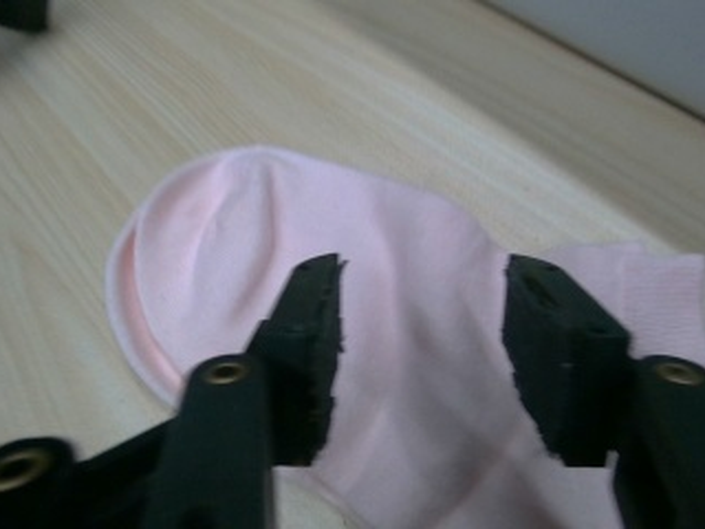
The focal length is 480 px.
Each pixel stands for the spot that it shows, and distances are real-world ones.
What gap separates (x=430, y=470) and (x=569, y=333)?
0.07 m

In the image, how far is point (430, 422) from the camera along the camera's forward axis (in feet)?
0.41

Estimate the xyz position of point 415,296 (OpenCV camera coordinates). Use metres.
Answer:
(0.019, 0.009, 0.141)

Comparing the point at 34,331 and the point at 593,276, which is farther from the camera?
the point at 34,331

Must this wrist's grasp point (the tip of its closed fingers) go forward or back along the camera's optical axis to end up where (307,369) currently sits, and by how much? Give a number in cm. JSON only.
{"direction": "back", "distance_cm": 4.1}

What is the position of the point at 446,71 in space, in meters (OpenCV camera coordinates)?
(0.036, -0.074, 0.180)

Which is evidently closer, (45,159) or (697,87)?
(697,87)

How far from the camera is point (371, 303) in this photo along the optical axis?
0.14 metres

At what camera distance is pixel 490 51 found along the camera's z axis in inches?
7.09

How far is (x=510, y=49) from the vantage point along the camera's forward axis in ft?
0.58

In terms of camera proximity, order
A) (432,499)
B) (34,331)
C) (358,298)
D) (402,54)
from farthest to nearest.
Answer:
(402,54), (34,331), (358,298), (432,499)

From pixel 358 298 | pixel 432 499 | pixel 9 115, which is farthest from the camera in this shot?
pixel 9 115

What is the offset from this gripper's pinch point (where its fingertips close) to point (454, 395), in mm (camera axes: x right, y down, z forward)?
(12, 29, 15)

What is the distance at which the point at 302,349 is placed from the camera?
0.231ft

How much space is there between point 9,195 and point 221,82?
0.314 feet

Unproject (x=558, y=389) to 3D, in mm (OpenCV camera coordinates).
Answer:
(32, 19, 72)

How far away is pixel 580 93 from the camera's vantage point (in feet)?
0.53

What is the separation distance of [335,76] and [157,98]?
0.08 metres

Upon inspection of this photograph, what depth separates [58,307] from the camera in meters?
0.17

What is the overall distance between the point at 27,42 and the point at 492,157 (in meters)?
0.24

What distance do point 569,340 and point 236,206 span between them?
13.0cm

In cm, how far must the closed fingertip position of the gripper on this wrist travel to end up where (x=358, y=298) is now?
3.2

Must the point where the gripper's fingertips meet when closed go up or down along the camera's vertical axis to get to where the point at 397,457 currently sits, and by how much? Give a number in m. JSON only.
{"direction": "down", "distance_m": 0.043}

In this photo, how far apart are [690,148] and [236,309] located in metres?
0.15

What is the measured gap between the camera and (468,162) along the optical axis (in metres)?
0.16

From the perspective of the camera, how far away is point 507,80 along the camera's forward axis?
0.17 m
